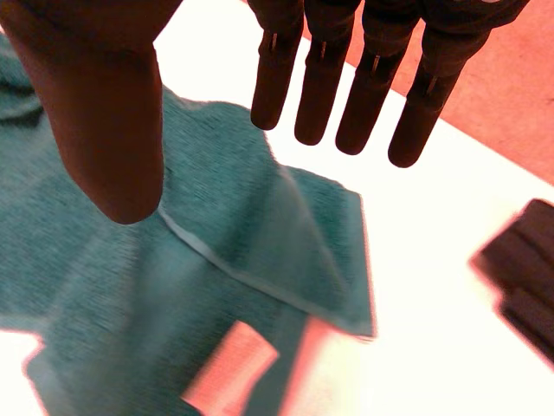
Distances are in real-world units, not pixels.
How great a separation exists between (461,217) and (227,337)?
29.3cm

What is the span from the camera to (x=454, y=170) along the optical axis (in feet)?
1.516

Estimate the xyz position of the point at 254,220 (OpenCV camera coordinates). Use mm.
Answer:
(-14, 11, 250)

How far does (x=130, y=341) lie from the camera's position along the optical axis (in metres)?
0.183

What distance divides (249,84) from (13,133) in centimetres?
28.4

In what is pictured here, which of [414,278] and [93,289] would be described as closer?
[93,289]

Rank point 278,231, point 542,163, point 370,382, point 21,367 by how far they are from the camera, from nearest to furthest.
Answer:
1. point 21,367
2. point 370,382
3. point 278,231
4. point 542,163

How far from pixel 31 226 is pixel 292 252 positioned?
0.544ft

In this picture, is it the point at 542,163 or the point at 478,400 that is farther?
the point at 542,163

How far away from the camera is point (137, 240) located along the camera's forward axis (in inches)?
8.48

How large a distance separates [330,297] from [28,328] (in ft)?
0.577

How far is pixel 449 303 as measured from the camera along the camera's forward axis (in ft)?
0.882

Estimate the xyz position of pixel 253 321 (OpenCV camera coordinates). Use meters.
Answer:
(-0.013, 0.071, 0.210)

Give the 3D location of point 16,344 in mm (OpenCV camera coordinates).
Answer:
(-129, 70, 169)

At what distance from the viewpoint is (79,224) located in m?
0.212

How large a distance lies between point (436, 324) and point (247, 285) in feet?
0.477

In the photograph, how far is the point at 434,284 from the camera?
0.277m

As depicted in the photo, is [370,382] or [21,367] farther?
[370,382]

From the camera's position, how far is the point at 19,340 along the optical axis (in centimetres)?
17.0

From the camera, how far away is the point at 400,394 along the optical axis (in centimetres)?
21.0

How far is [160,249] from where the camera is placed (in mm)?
219

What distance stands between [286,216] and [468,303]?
0.166m

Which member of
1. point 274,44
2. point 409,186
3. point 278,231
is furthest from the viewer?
point 409,186
